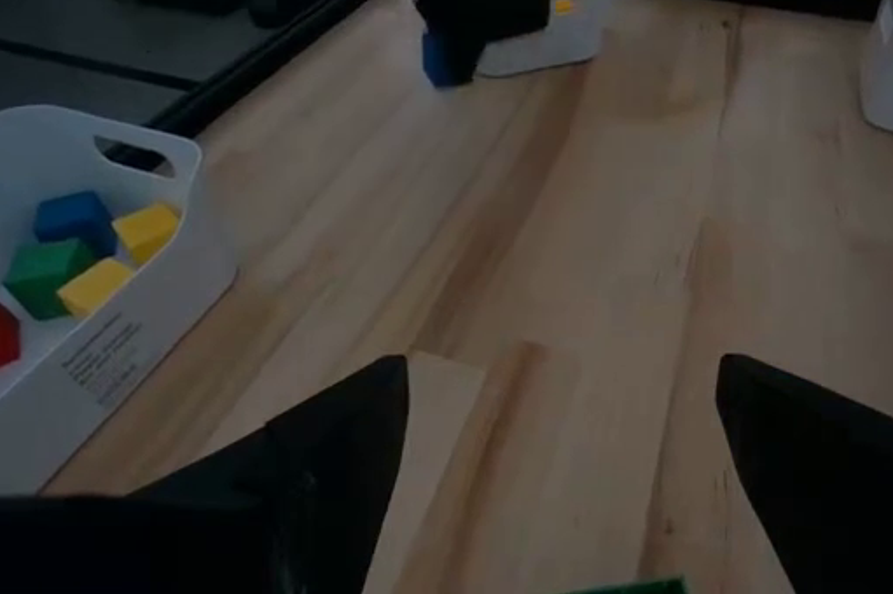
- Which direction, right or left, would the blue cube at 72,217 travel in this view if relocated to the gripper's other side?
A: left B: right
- B
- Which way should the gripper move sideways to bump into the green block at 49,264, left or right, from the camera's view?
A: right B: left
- B
